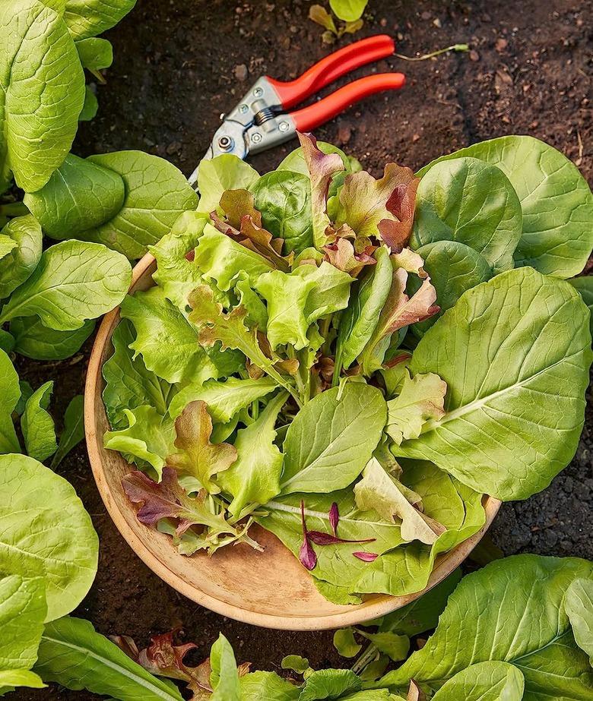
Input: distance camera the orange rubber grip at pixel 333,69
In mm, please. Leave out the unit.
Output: 1108
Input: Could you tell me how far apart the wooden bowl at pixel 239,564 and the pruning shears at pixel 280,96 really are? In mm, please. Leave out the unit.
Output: 405
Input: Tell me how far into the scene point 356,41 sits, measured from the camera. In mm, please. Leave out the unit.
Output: 1138
